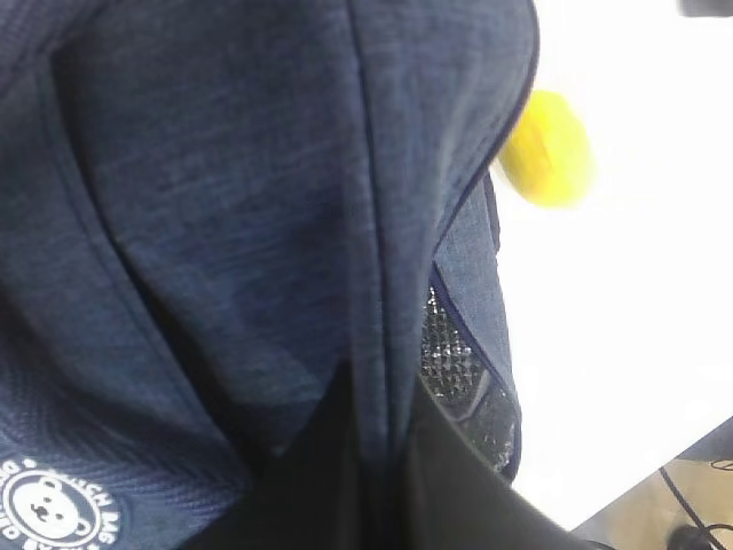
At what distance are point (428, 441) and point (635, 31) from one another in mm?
358

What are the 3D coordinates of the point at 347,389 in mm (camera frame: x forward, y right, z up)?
(104, -3, -24)

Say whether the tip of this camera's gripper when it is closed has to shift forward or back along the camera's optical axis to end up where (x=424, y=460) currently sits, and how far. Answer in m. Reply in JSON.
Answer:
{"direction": "back", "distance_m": 0.039}

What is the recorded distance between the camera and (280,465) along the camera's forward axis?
0.265 ft

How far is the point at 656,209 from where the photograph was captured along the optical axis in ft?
1.258

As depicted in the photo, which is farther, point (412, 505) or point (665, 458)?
point (665, 458)

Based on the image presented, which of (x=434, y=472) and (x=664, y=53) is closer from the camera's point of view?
(x=434, y=472)

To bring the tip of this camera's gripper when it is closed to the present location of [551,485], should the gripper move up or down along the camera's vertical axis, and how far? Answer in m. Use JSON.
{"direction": "down", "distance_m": 0.121}

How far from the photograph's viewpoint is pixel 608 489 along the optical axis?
1.298 ft

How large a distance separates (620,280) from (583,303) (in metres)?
0.032

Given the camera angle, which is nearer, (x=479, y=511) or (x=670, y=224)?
(x=479, y=511)

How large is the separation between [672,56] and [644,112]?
0.132ft

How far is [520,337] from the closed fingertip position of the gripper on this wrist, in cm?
25.8

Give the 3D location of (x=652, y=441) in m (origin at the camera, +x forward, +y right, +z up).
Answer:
(0.404, 0.203, -0.132)

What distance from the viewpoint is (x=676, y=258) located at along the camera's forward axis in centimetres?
39.4

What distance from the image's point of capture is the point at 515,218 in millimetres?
350

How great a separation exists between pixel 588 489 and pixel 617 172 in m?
0.216

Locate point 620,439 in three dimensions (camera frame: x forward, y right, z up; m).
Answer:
(0.395, 0.176, -0.127)

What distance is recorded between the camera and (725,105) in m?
0.391

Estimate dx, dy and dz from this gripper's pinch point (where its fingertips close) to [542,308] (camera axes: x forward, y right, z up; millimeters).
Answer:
(242, 111, -2)

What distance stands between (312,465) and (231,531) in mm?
18

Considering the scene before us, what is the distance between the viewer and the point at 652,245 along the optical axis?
1.266 feet

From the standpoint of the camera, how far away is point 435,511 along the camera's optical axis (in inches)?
2.70

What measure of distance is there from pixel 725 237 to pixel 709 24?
0.146 m

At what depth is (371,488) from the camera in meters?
0.089
